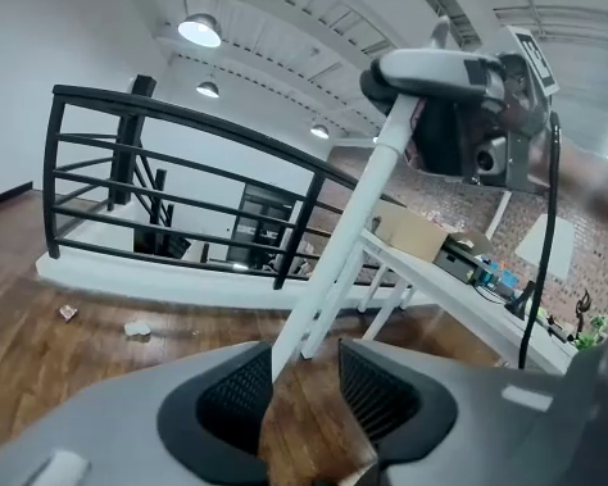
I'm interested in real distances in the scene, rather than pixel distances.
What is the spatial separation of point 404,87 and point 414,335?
1.997 metres

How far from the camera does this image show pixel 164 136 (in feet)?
13.783

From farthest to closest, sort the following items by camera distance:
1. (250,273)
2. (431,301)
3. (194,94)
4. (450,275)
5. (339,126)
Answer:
(339,126), (194,94), (431,301), (250,273), (450,275)

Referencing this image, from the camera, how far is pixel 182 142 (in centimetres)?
450.0

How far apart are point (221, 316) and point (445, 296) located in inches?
42.75

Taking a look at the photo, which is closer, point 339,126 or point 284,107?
point 284,107

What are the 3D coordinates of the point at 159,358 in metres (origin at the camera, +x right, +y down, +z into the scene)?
(-0.620, 0.493, 0.642)

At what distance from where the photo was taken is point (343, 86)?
336.9 centimetres

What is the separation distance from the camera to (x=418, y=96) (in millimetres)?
105

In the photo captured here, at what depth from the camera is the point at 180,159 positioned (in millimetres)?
766

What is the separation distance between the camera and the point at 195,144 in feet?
15.335

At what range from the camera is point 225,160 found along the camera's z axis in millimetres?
5234

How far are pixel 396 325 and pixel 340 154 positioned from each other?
5.863 metres

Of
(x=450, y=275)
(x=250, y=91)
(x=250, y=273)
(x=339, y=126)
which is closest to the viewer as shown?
(x=450, y=275)

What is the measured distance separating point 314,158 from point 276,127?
5427mm

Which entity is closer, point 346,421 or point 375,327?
point 346,421

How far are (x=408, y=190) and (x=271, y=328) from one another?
3.964 m

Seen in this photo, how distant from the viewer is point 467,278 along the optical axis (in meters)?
0.555

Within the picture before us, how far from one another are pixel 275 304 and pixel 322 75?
4.302 metres

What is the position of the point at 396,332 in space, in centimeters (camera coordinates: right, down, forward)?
(81.7, 79.1, 150.9)

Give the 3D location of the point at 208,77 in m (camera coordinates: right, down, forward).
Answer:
(-2.594, -4.496, 3.995)

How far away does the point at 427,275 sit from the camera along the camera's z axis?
497 mm

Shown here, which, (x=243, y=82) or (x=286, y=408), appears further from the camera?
(x=243, y=82)
